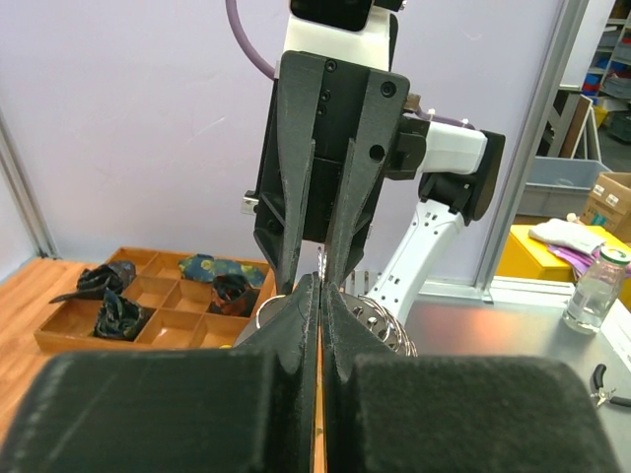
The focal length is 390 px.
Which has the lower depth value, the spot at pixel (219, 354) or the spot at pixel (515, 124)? spot at pixel (219, 354)
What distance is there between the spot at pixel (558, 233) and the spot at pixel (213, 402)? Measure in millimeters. 1418
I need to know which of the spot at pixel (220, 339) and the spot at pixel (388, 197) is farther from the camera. spot at pixel (388, 197)
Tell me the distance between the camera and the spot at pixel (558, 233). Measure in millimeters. 1223
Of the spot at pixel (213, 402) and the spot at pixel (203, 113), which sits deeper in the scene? spot at pixel (203, 113)
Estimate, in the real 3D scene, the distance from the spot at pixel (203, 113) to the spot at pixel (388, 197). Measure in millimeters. 397
